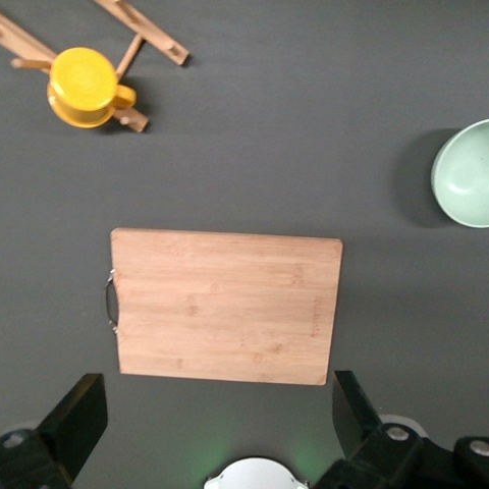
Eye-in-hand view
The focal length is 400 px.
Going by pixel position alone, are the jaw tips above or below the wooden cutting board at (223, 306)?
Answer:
Below
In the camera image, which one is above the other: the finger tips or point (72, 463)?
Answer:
The finger tips
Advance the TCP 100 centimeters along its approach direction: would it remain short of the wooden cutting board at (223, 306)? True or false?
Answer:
False
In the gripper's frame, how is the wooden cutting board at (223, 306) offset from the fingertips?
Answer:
Left: 2.4 centimeters, down: 6.2 centimeters and forward: 42.7 centimeters
